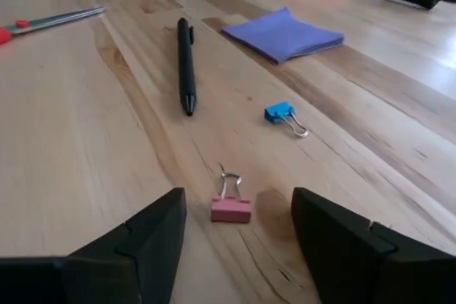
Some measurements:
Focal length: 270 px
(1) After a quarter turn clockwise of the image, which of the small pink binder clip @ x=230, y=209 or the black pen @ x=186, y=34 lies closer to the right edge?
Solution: The black pen
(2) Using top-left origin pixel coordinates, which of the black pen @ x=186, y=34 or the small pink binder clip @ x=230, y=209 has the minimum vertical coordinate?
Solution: The black pen
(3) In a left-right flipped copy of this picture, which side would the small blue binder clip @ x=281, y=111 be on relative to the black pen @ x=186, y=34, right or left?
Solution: Left
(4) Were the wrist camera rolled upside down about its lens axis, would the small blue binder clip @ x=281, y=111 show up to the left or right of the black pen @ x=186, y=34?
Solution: Left
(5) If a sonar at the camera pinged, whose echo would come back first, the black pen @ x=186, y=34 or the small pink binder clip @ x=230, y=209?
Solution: The small pink binder clip
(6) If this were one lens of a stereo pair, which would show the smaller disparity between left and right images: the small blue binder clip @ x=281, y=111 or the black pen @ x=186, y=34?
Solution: The black pen
